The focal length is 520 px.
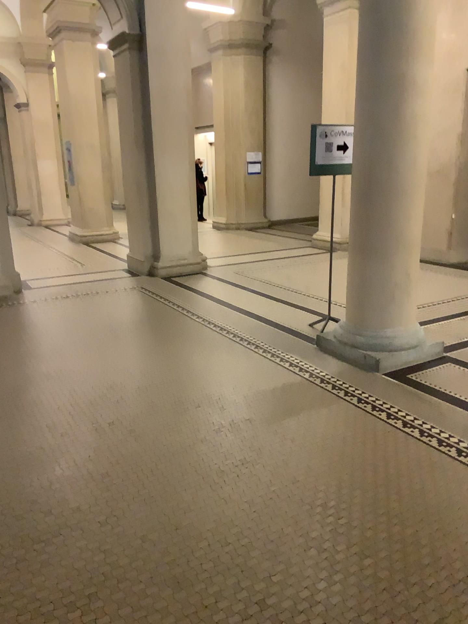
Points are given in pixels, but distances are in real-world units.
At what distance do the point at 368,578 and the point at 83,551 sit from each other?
3.73 ft

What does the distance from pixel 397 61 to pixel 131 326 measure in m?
3.08

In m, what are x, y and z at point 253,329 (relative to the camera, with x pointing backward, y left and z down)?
(-4.73, -0.19, 0.22)

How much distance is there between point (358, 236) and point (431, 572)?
102 inches

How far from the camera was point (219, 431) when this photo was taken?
306 cm

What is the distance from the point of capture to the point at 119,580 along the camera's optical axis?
1.96 metres

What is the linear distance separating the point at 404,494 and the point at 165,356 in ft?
7.44

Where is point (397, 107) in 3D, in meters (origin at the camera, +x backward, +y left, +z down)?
(-3.58, -1.14, -1.37)

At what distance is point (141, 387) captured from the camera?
3.65 m

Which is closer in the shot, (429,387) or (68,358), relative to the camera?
(429,387)

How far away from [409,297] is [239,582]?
2.67 metres

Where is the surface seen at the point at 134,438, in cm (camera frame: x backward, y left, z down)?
(-298, 57, 77)

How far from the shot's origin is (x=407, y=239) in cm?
382

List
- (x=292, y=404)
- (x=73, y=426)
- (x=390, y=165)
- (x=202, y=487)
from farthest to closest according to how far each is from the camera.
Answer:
(x=390, y=165)
(x=292, y=404)
(x=73, y=426)
(x=202, y=487)

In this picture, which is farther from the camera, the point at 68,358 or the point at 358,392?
the point at 68,358

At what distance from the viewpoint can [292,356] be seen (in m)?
4.16

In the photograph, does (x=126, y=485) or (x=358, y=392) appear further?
(x=358, y=392)

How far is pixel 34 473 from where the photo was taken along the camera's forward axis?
8.75ft

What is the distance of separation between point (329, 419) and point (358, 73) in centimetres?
243

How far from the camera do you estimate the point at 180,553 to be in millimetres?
2096

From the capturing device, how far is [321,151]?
4.31m

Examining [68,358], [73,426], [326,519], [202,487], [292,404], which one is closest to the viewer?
[326,519]

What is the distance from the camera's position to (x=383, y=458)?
8.95 ft
